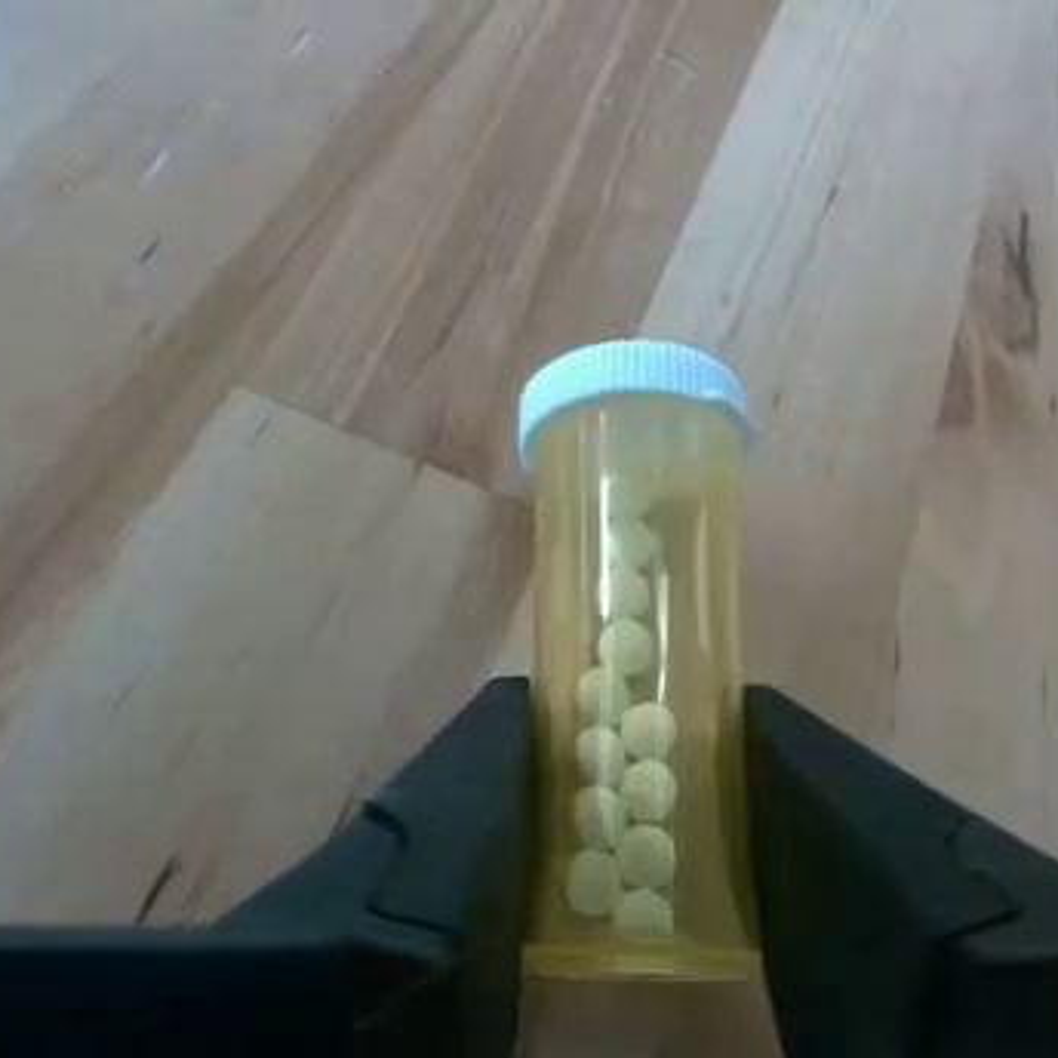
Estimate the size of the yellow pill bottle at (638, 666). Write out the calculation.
Real size ≈ 6.1 cm
Opposite edges: (635, 342), (642, 976)
Size in pixels = sqrt((642 - 635)^2 + (976 - 342)^2) = 634 px
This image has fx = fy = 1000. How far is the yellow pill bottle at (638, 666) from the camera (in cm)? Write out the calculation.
Depth = focal length * real size / size in pixels = 1000 * 6.1 / 634 = 9.6 cm
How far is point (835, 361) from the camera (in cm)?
13.4
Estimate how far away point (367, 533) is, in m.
0.113
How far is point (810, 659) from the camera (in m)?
0.115
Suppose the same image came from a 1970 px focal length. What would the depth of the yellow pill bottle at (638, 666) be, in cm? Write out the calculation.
Depth = focal length * real size / size in pixels = 1970 * 6.1 / 634 = 19.0 cm
